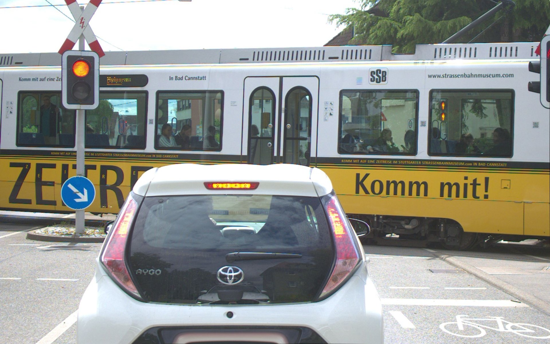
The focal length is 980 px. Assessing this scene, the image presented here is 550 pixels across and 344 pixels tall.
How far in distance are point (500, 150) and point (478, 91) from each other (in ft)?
3.54

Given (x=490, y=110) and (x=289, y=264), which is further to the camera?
(x=490, y=110)

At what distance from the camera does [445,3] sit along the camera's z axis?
83.2 feet

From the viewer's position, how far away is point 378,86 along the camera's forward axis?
17.8m

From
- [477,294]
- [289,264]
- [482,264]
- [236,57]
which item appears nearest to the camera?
[289,264]

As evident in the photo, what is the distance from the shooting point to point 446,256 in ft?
53.0

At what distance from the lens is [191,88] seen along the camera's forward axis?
1932cm

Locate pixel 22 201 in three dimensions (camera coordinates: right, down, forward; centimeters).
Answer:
(-535, 69, 2094)

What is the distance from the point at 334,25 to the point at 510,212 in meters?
12.2

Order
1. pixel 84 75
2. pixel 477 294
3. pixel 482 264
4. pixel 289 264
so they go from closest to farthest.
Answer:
pixel 289 264 → pixel 477 294 → pixel 482 264 → pixel 84 75

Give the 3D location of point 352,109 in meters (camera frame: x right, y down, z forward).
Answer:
(1.64, -1.21, 20.34)

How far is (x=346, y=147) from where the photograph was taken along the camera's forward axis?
18.3 metres

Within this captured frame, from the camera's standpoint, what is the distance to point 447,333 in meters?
8.59

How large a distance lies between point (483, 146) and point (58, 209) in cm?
900

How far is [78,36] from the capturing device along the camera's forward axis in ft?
56.3

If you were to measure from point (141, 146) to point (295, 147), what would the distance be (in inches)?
134

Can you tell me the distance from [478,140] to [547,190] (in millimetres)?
1449

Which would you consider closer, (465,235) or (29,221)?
(465,235)

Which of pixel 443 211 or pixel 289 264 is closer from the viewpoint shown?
pixel 289 264

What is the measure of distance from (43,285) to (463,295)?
490 centimetres

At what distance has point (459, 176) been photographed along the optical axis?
17.2 meters

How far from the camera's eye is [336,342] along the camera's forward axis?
16.1ft

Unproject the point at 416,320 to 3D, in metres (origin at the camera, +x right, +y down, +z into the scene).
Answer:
(1.37, 1.45, 9.41)
